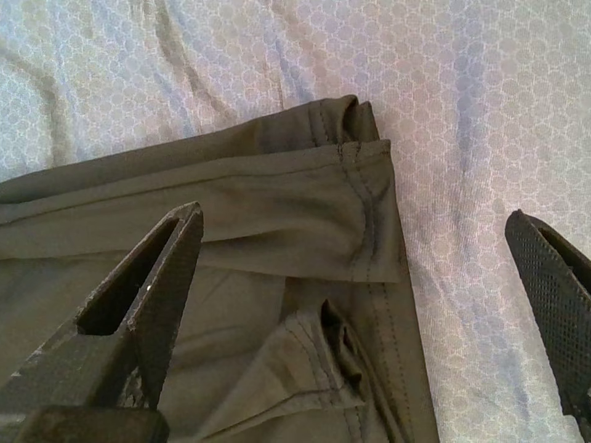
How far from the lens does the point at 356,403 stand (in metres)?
0.164

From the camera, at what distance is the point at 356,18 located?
18.5cm

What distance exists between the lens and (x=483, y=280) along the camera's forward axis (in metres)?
0.163

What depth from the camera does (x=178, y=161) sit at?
20.4cm

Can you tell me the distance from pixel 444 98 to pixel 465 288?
0.084 m

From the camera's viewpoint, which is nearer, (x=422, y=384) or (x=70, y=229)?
(x=422, y=384)

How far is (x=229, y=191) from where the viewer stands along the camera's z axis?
19.3 cm

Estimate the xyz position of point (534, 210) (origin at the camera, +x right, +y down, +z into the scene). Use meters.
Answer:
(0.102, -0.005, 0.161)

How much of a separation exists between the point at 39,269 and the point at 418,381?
20.5 cm

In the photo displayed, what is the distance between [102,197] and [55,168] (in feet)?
0.120

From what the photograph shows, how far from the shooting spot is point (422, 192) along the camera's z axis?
0.173 m

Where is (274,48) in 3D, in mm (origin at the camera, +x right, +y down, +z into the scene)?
(-10, -87, 199)

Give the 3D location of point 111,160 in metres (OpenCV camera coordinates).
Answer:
(-0.097, -0.032, 0.216)

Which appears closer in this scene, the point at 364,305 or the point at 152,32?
the point at 364,305

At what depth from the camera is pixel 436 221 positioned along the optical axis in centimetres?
17.1

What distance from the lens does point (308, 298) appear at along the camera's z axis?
0.187m

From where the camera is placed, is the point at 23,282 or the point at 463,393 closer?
the point at 463,393

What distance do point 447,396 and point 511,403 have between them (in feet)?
0.086

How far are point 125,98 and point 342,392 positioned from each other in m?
0.189

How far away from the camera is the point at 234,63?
0.206m

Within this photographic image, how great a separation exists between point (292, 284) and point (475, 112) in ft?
0.374
